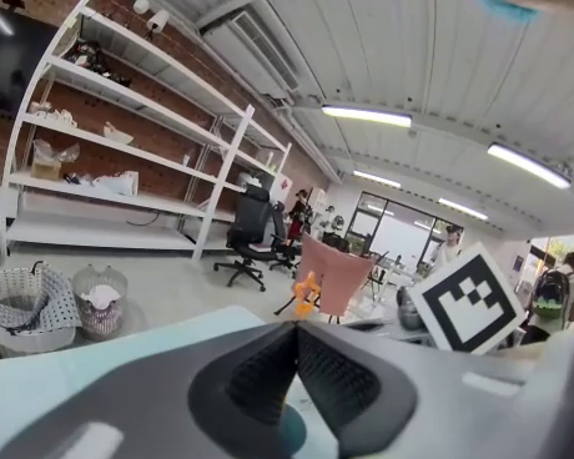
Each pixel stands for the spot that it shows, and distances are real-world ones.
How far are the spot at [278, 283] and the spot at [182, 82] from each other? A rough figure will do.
262 cm
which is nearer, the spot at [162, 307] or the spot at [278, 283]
the spot at [162, 307]
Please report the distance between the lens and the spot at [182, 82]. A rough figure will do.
149 cm
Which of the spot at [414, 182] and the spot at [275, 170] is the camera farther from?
the spot at [414, 182]
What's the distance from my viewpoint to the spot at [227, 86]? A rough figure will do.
224 cm
